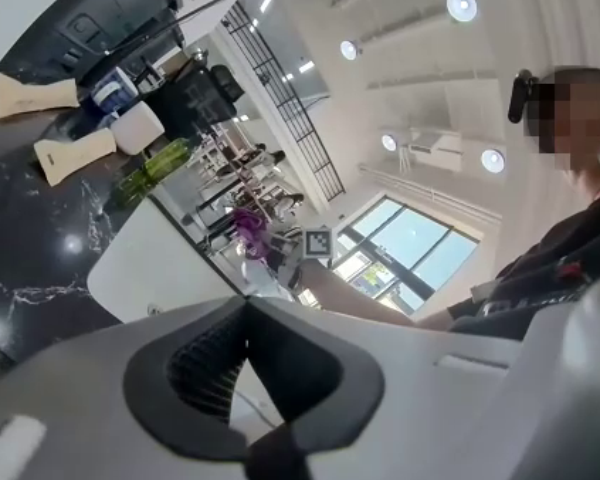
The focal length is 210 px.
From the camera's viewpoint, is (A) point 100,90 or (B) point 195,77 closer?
(A) point 100,90

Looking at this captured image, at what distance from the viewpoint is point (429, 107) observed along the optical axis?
429.5 centimetres

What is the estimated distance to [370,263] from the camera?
5.496 meters

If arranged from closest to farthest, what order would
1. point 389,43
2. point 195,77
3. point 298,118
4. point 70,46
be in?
point 70,46 → point 195,77 → point 389,43 → point 298,118

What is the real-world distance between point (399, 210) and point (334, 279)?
6.117 metres

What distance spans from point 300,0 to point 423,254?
21.810ft

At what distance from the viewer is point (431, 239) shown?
506.0 centimetres

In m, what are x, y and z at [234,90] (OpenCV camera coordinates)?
(-0.465, -1.161, 1.346)

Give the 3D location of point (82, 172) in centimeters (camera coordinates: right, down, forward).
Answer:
(-27.1, -7.3, 17.4)

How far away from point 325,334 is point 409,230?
20.024ft

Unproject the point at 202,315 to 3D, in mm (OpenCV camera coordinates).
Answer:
(-40, 34, 86)

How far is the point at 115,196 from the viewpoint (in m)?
0.234

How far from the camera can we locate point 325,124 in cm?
559.7

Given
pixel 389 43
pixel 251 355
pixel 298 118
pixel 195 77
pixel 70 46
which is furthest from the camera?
pixel 298 118

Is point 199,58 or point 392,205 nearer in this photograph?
point 199,58

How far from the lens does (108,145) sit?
9.20 inches

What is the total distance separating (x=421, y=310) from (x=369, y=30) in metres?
6.106

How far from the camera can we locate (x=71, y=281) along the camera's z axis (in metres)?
0.117

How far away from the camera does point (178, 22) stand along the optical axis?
511mm

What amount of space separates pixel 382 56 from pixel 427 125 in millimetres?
2023

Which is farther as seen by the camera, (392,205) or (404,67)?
(392,205)

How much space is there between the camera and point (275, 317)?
0.301 feet

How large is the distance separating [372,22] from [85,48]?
19.105ft
